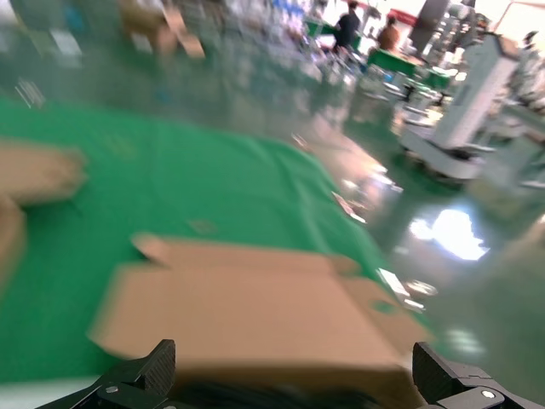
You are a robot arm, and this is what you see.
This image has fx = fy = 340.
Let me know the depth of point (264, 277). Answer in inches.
Roughly 16.6 inches
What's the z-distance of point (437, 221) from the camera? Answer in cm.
Roughly 272.3 centimetres
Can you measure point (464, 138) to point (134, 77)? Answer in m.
Roughly 3.121 metres
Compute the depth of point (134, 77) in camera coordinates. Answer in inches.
Roughly 124.1 inches
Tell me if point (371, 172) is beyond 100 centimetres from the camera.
Yep
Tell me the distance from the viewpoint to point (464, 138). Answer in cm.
Roughly 299.8 centimetres
